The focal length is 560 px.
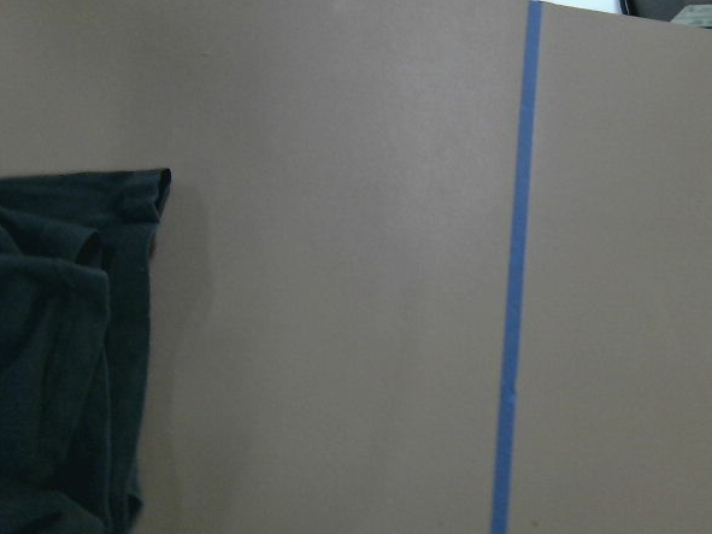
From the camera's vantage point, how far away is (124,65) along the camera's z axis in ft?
1.157

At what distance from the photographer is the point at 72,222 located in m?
0.330

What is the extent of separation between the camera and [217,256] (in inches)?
13.14

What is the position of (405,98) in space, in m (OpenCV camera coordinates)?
(0.032, -0.111, 0.365)

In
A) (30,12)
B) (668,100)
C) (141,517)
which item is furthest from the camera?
(668,100)

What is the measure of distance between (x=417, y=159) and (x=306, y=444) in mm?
187

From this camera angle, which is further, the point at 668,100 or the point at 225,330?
the point at 668,100

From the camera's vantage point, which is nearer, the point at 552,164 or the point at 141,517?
the point at 141,517

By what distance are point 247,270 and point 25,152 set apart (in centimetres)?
15.1

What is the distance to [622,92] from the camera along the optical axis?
14.92 inches

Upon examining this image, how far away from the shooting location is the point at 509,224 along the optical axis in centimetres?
35.3

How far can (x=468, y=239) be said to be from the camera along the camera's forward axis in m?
0.349

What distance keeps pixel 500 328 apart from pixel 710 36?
270 millimetres

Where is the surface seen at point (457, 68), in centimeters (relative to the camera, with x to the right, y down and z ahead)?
(6.8, -13.4, 37.2)

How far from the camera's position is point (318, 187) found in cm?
34.8

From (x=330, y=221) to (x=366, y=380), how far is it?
9.9 cm

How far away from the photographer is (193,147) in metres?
0.346

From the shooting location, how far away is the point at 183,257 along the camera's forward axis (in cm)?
33.2

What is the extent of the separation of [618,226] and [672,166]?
60 millimetres

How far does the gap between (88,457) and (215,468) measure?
2.56 inches

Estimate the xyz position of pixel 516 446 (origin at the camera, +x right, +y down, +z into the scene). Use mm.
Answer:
(94, 106, 326)

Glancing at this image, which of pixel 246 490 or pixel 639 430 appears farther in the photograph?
pixel 639 430

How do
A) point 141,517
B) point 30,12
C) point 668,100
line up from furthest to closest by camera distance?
point 668,100, point 30,12, point 141,517
